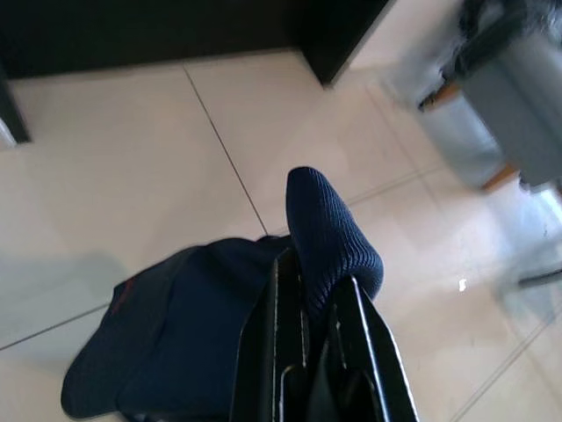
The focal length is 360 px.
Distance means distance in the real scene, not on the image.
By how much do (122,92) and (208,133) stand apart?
22.1cm

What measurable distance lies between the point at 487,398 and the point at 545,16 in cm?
93.5

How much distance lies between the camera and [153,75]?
87.8 cm

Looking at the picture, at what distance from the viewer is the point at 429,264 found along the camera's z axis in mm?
977

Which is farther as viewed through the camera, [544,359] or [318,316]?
[544,359]

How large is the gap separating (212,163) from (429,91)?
0.830 m

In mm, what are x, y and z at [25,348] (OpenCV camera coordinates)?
(-445, 239, 613)

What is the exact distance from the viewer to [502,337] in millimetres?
979

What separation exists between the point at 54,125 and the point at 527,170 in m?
1.210

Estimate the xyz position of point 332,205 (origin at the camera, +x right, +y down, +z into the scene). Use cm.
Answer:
(1.4, -0.1, 9.9)

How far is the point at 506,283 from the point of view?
1.057 metres

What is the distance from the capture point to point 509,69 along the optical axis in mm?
897

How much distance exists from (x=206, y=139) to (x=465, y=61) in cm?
74.0

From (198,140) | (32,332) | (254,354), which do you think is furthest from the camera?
(198,140)

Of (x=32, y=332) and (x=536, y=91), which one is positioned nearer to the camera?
(x=32, y=332)

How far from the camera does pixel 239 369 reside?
0.067 meters

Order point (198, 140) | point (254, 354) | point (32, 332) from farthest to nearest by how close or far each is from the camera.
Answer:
point (198, 140), point (32, 332), point (254, 354)

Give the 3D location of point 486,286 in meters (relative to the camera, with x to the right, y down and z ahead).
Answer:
(0.591, 0.220, 1.026)

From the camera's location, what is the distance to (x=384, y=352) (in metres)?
0.068

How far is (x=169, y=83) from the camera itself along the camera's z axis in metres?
0.881

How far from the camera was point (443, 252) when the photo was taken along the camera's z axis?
1.009 m

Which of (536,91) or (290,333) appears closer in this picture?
(290,333)

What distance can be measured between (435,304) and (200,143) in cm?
72.9
